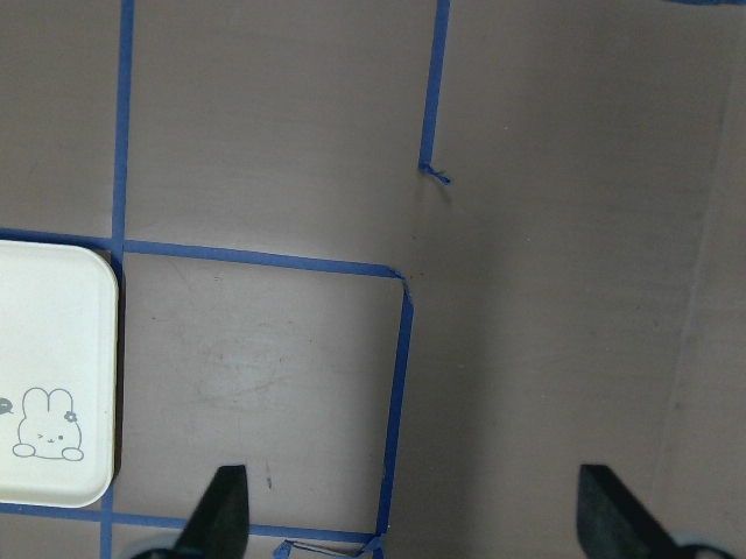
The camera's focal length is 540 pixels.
> If we only count the gripper's forward direction, how far is the small rabbit drawing at (48, 427) from the fingertips (cm)? Leave out the unit.
28.6
> Give the lateral move that would center the gripper on the small rabbit drawing at (48, 427). Answer in cm. Leave out the unit. Use signs: + is right.
-29.3
